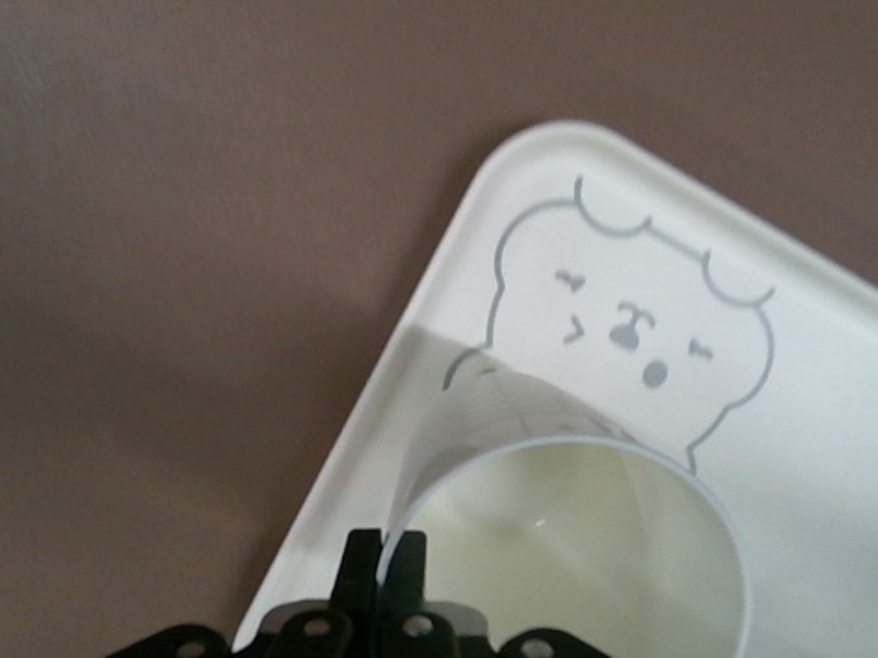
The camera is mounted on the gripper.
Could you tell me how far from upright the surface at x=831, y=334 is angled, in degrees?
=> 89
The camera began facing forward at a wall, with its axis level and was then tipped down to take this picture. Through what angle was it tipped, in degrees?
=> 81
